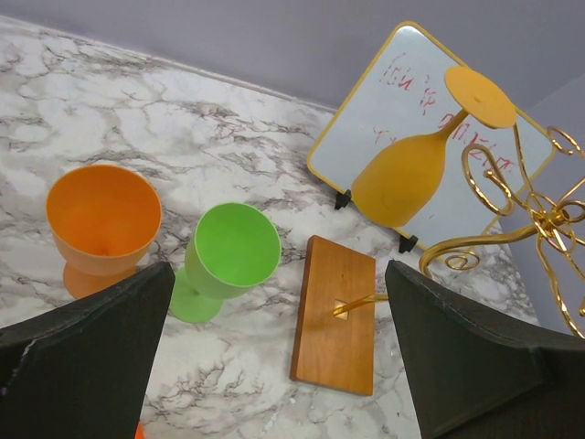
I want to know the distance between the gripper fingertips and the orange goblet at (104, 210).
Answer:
10 in
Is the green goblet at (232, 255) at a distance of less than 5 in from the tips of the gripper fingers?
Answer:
No
